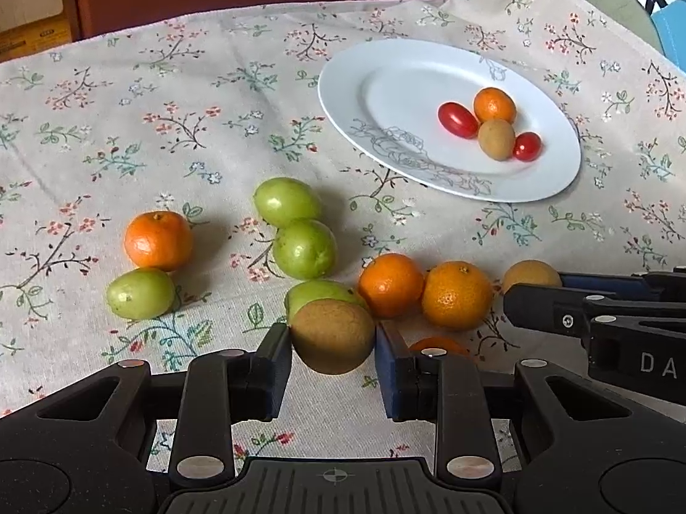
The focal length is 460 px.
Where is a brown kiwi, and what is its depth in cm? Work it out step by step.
Pixel: (334, 334)
Edges: (331, 299), (331, 375)
Size in the image = 375 - 299 = 76 px
Real size ≈ 2.5 cm
Distance = focal length · real size / size in the image = 460 · 2.5 / 76 = 15.1 cm
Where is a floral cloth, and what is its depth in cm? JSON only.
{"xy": [45, 151], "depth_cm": 26.4}
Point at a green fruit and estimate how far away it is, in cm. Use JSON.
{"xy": [142, 293], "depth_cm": 18.6}
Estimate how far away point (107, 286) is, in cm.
20.6
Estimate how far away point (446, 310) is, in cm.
20.2
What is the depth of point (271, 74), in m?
0.351
